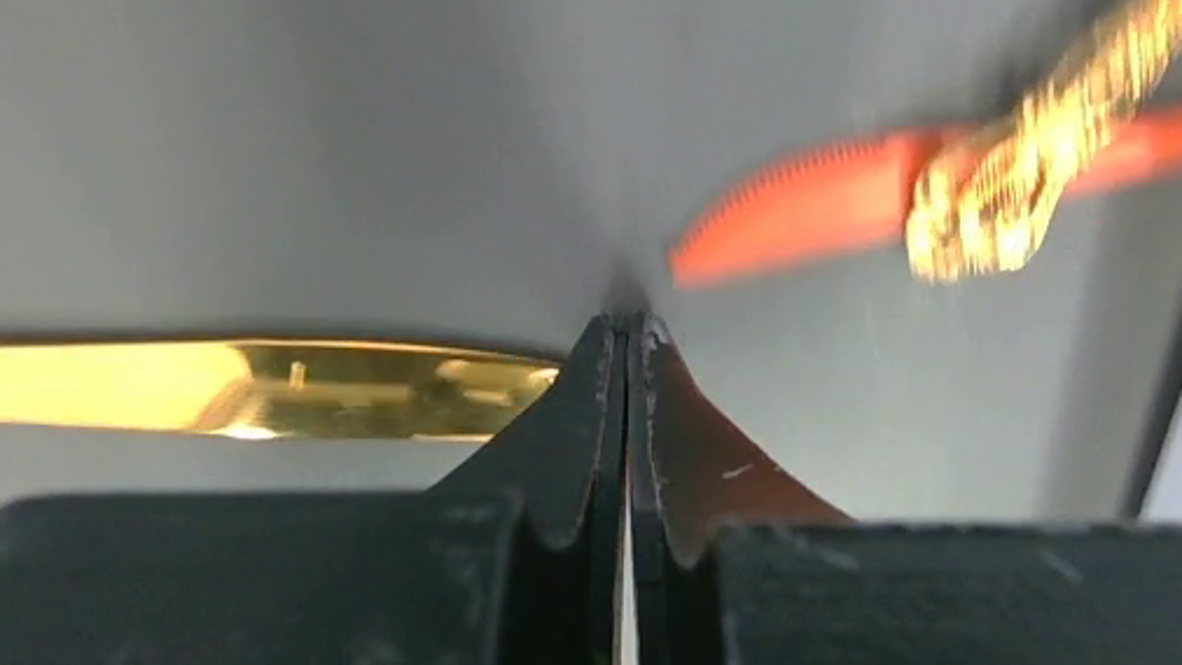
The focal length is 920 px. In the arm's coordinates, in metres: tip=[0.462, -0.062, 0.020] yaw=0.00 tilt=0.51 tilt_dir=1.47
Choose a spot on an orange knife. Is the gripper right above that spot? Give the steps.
Orange knife: pixel (835, 197)
Spot straight below the gripper: (627, 338)
Error right in the picture: about 0.031 m
Error up in the picture: about 0.024 m
Picture right, in the arm's axes = (cos(yaw), sin(yaw)) = (cos(0.00), sin(0.00)) = (1.000, 0.000)
Picture up, in the arm's axes = (-sin(yaw), cos(yaw)) = (0.000, 1.000)
Move = error right * picture right + error up * picture up = 0.031 * (1.000, 0.000) + 0.024 * (0.000, 1.000) = (0.031, 0.024) m
Target = tip + move = (0.462, -0.062) + (0.031, 0.024) = (0.493, -0.038) m
Distance to move = sqrt(0.031^2 + 0.024^2) = 0.039 m
Lined up (within 0.02 m)? 0.039 >= 0.02, so no
